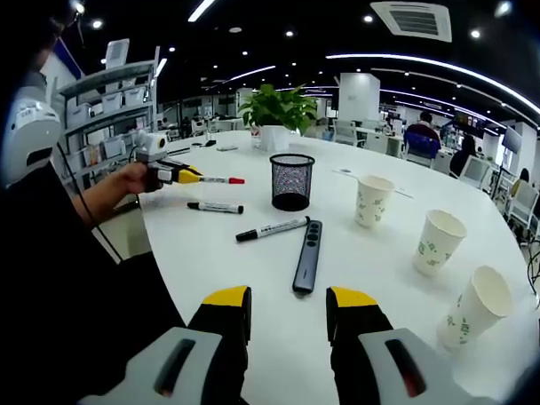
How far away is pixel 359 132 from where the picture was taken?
300.2 centimetres

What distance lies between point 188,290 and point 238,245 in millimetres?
108

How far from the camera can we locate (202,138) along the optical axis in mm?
1431

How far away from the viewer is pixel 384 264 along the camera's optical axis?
0.230 meters

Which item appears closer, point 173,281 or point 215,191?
point 173,281

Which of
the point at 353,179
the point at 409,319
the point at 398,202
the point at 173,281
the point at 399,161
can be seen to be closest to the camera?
the point at 409,319

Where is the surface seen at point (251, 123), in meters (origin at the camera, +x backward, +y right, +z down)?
(-0.882, -0.095, -0.395)

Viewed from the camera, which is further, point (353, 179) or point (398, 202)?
point (353, 179)

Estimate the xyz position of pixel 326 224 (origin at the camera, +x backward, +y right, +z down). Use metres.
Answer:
(-0.330, 0.103, 0.040)

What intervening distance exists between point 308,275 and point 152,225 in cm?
31.5

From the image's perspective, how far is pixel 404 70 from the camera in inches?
119.21

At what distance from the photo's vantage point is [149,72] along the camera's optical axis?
74.53 inches

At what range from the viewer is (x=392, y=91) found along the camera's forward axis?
4510 mm

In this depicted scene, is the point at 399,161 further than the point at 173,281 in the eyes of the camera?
Yes

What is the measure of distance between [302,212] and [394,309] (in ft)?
0.819

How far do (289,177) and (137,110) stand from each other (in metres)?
2.771

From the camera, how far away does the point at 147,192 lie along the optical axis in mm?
406

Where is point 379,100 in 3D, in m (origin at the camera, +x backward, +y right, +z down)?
(-4.518, 3.393, -3.250)

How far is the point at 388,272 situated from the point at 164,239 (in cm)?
36.5

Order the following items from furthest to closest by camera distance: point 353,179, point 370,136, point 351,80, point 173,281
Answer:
point 351,80 → point 370,136 → point 353,179 → point 173,281

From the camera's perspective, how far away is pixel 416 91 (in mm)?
3960

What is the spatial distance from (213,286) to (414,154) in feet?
8.769

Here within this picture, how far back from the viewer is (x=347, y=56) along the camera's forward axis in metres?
3.097
